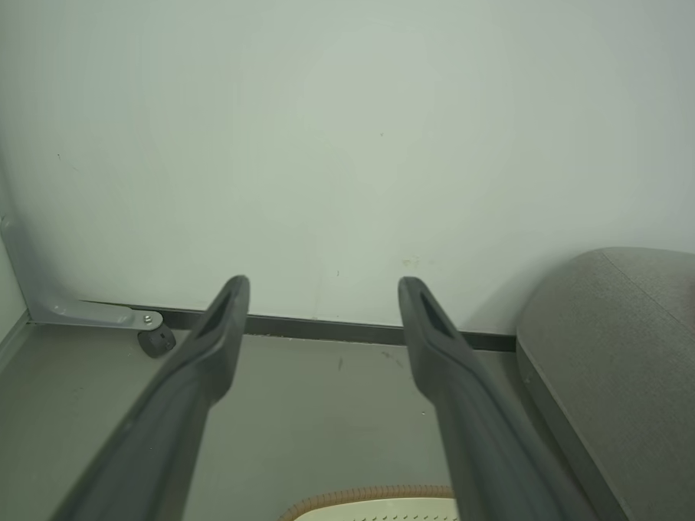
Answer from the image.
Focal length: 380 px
**Question:** In this image, which is closer: the spot at pixel (490,3) or the spot at pixel (454,125)?
**Answer:** I'd say the spot at pixel (490,3).

**Question:** For this image, is the spot at pixel (690,12) less than 1000 millimeters away from the camera? True or false?
**Answer:** True.

**Question:** camera to the seat @ (637,365) distance pls
**Answer:** That's 507 millimeters.

**Question:** How far would I have to move to get from the spot at pixel (433,326) to the seat @ (637,365) in a straight line?
**Answer:** They're about 563 millimeters apart.

**Question:** What's farther from the viewpoint: the spot at pixel (433,326) or the spot at pixel (326,281)?
**Answer:** The spot at pixel (326,281), I'd say.

